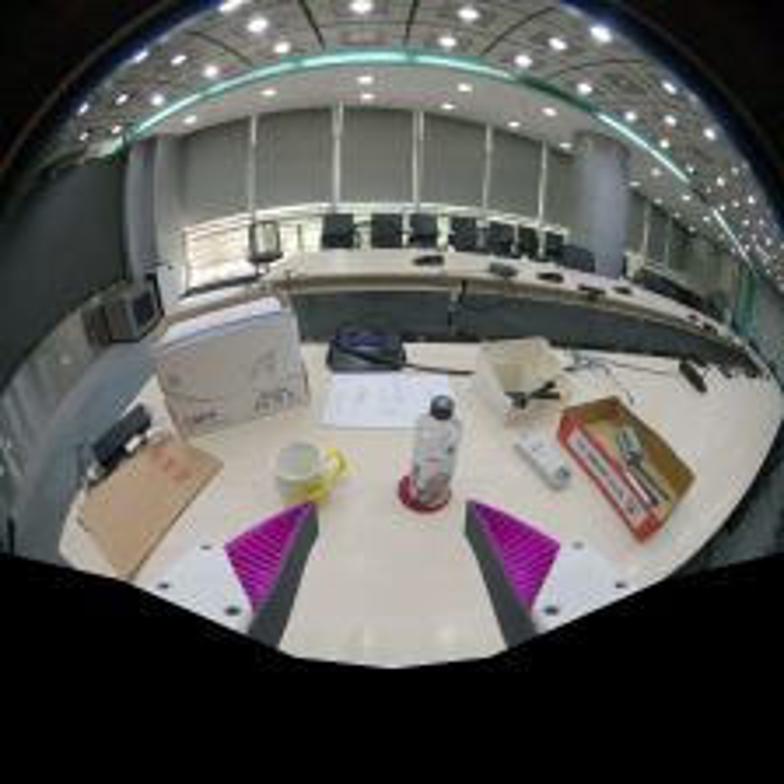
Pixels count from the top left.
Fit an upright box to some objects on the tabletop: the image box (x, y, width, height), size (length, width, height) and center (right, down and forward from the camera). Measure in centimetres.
- white yellow mug: [270, 441, 76, 67], [13.6, 9.8, 8.7], [-12.5, 13.0, 47.2] cm
- white remote control: [514, 434, 56, 56], [13.9, 4.7, 2.2], [29.1, 13.7, 53.3] cm

